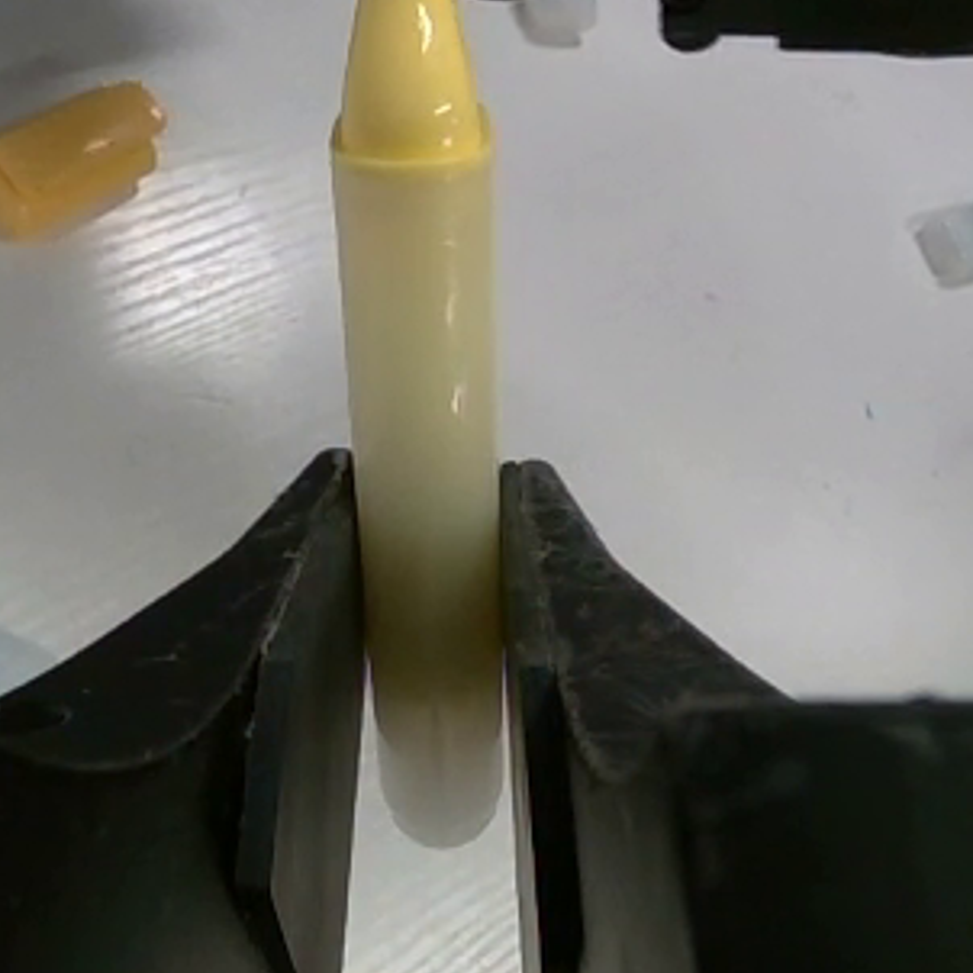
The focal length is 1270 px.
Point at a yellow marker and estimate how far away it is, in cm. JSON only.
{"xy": [417, 130], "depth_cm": 10.3}
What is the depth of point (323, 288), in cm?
31.4
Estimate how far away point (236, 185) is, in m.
0.312
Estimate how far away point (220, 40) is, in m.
0.326
